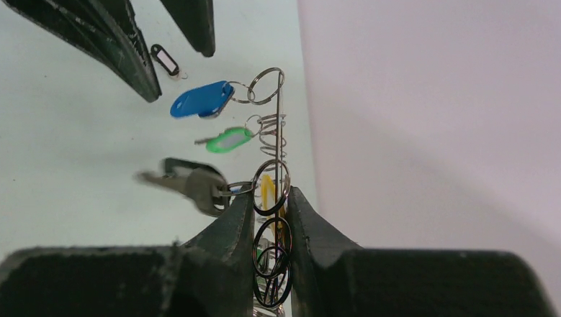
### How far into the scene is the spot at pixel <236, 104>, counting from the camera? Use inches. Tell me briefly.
The spot at pixel <236, 104> lies at roughly 21.4 in from the camera.

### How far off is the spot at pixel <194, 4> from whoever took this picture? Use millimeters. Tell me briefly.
The spot at pixel <194, 4> is at a depth of 168 mm.

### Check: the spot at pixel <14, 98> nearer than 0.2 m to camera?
No.

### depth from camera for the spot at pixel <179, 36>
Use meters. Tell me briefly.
From the viewpoint of this photo, the spot at pixel <179, 36> is 0.446 m away.

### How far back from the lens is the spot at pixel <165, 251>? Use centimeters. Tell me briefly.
The spot at pixel <165, 251> lies at roughly 3.4 cm from the camera.

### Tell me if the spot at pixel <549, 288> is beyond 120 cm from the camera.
No.

